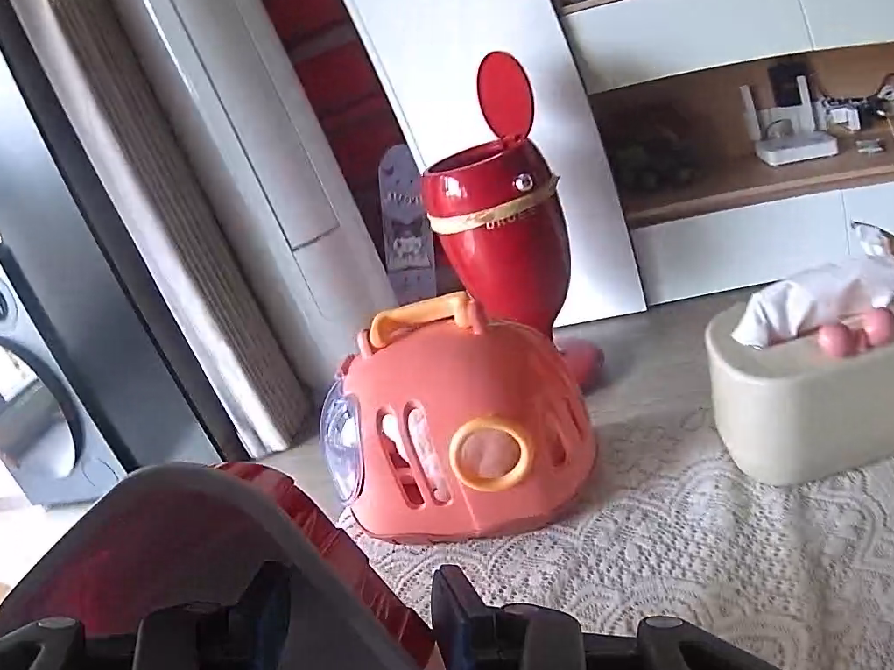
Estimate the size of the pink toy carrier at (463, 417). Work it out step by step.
Physical size ≈ 20.3 cm
Opposite edges: (325, 452), (576, 390)
Size in pixels = √((576 − 325)² + (452 − 390)²) = 259 px
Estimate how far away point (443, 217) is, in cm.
120.0
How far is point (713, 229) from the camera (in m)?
1.350
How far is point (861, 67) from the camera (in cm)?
117.6
